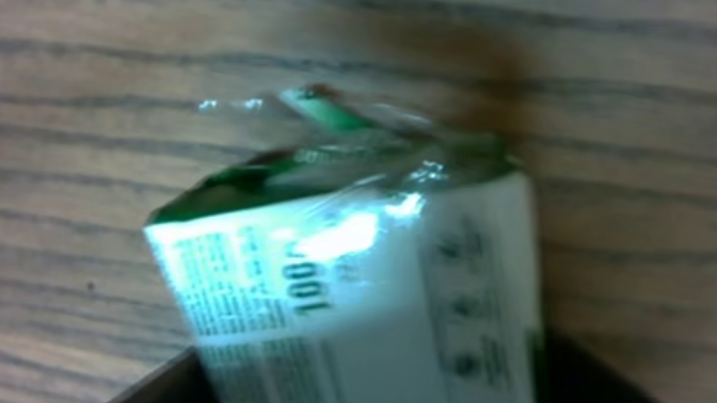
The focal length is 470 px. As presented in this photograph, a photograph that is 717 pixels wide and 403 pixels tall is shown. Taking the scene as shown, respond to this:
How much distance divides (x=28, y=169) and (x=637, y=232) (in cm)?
12.4

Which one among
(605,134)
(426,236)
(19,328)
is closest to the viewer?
(426,236)

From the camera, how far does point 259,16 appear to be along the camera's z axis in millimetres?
86

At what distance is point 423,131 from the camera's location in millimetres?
88

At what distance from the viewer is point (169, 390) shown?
0.072 m

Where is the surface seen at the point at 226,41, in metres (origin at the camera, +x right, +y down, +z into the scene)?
(-0.025, -0.030, 0.088)

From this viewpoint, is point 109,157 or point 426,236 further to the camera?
point 109,157

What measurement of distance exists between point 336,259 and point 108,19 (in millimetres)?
67

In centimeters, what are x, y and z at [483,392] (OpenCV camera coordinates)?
(1.8, 2.7, 6.8)

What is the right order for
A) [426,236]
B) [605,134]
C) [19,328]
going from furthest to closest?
[19,328] > [605,134] > [426,236]

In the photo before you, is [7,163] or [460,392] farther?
[7,163]

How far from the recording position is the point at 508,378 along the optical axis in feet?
0.220

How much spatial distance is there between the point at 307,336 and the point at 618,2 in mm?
75

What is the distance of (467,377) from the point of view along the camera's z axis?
0.220 feet

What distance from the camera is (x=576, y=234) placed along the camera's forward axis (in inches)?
3.52

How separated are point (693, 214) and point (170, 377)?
0.096 m

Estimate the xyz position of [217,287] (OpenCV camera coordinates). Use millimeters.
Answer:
(-20, 12, 68)

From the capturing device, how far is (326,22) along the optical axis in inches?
3.34

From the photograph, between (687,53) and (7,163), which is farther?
(7,163)

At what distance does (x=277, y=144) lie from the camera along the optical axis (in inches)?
3.64

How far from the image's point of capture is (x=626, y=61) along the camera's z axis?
3.14 inches

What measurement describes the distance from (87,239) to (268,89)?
5.2 cm
